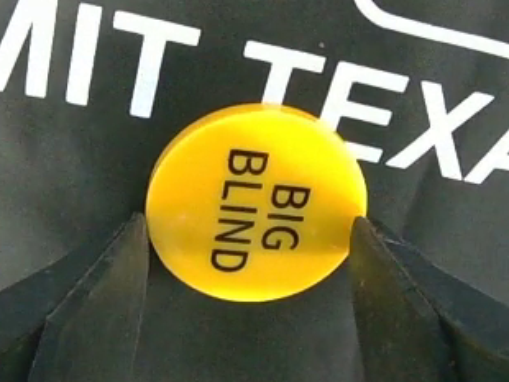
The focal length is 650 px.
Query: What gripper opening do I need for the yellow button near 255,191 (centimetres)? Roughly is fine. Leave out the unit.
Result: 5
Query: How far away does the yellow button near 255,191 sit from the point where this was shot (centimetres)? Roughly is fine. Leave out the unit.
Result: 14
